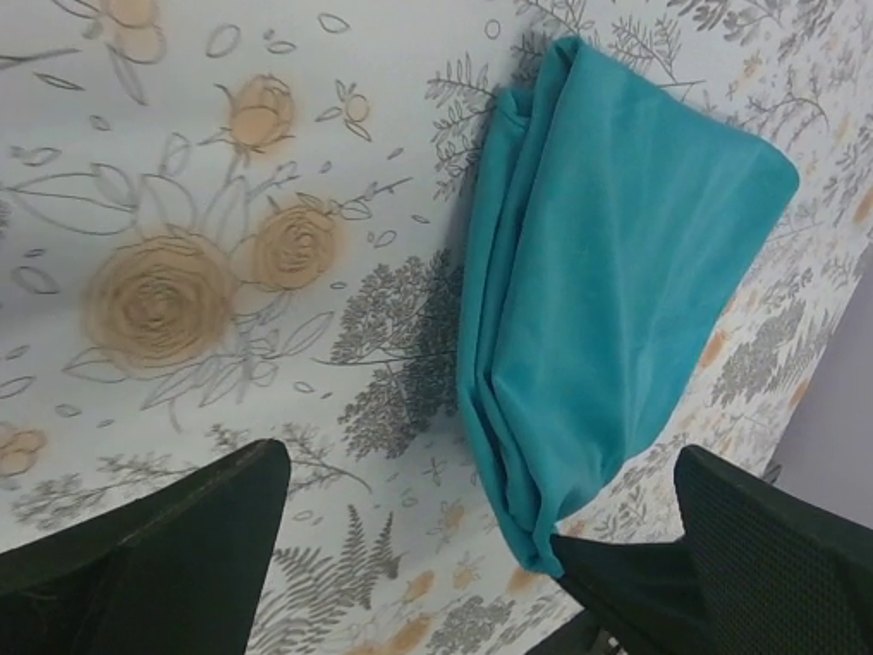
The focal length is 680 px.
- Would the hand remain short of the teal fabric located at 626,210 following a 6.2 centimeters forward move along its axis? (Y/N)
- Y
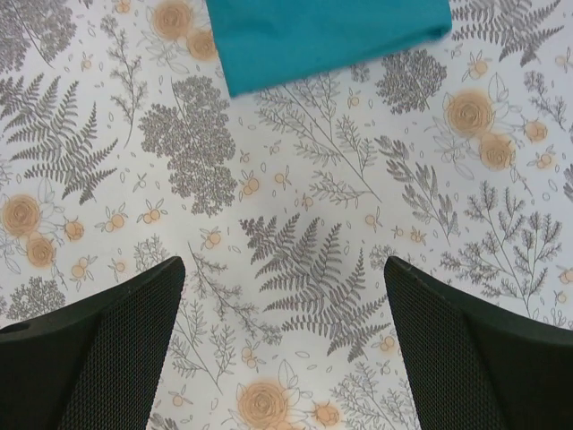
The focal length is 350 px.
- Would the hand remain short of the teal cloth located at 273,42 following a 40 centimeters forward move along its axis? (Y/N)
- N
